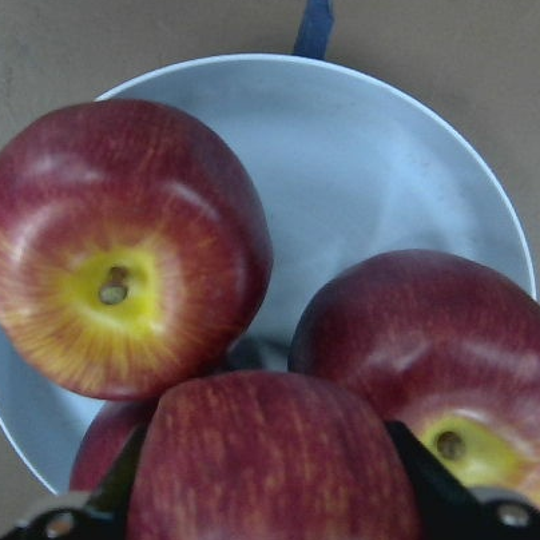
(1) Move the jaws to point at the apple @ <122, 243>: how far each way?
Solution: Left 1.4 inches, up 2.2 inches.
(2) Which way is the plate @ <360, 173>, left or right of the gripper jaws?
Solution: Right.
(3) How far does the arm still need to advance before the fingertips are even with the plate @ <360, 173>?
Solution: 2.0 inches.
(4) How much up or down, in gripper terms, separates the jaws' aim from the plate @ <360, 173>?
Solution: Up 2.8 inches.
